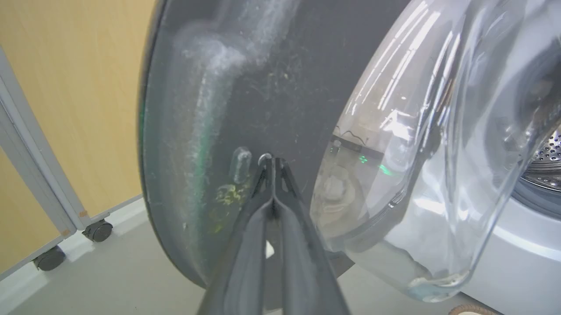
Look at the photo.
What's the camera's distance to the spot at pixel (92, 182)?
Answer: 59.4 centimetres
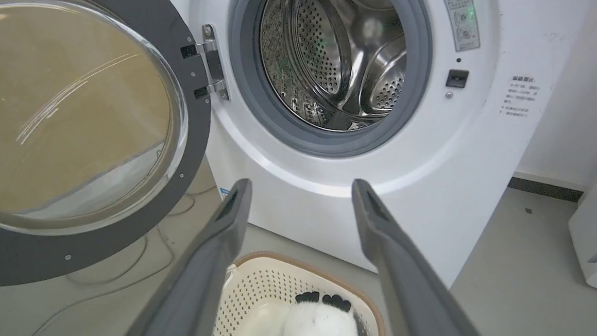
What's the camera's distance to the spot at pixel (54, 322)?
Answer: 56.8 centimetres
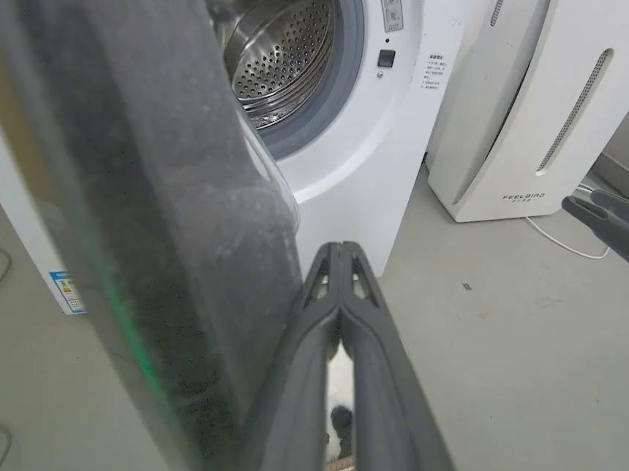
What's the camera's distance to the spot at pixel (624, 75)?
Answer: 72.3 centimetres
